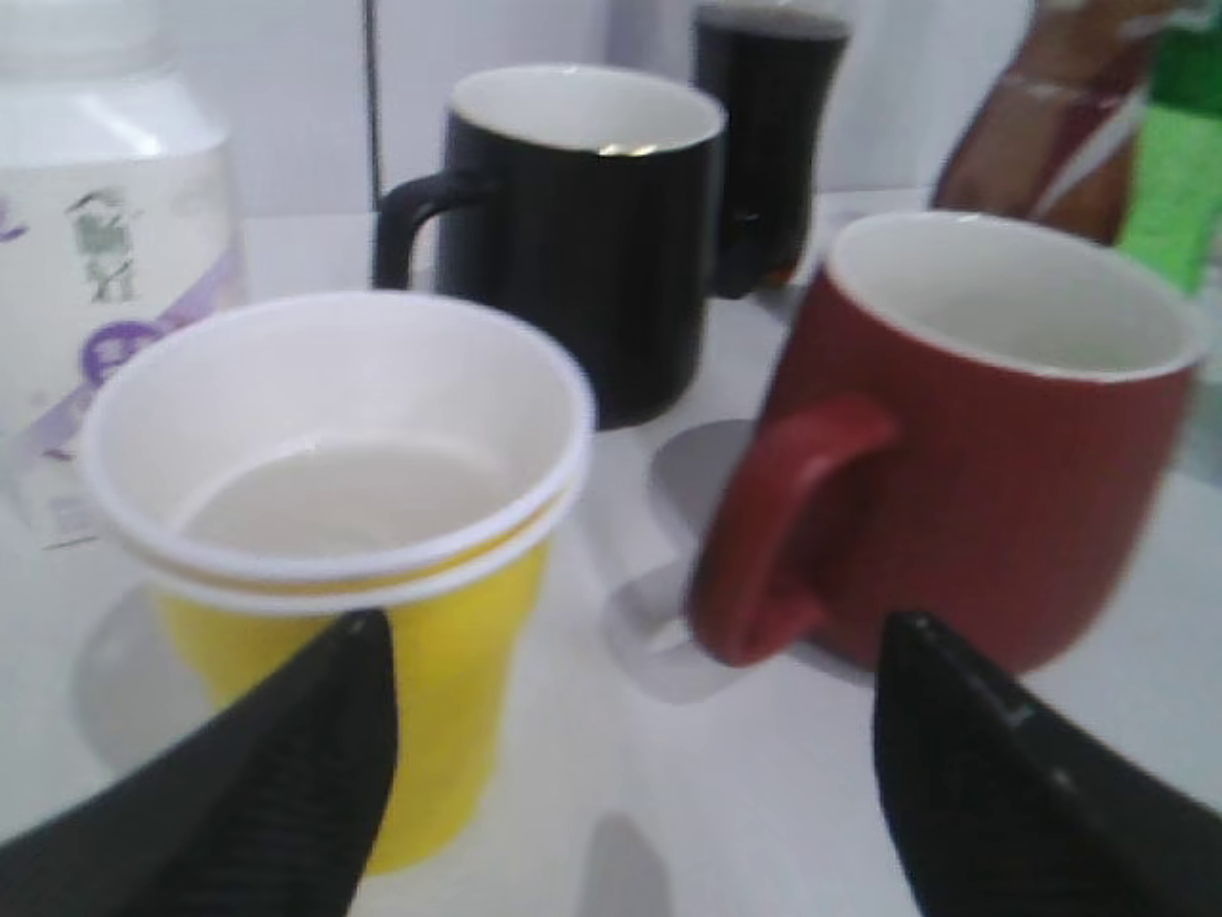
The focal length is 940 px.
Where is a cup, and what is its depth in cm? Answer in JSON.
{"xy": [346, 575], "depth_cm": 11.4}
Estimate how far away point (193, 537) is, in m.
0.146
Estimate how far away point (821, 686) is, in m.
0.210
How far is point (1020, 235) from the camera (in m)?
0.226
